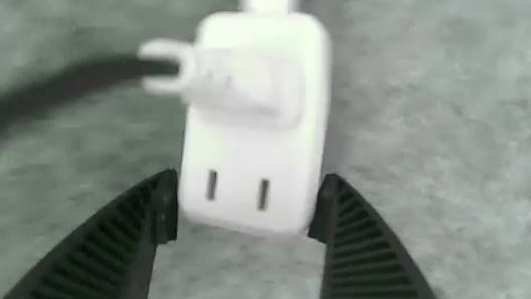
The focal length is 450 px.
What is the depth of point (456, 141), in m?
0.146
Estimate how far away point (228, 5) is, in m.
0.127
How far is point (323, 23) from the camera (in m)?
0.133
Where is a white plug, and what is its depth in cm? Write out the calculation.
Location: (243, 149)
Endpoints: (235, 12), (235, 230)
Apparent span = 230 - 12 = 218 px
True span: about 5.4 cm
Depth = focal length * true span / apparent span = 450 * 5.4 / 218 = 11.1 cm
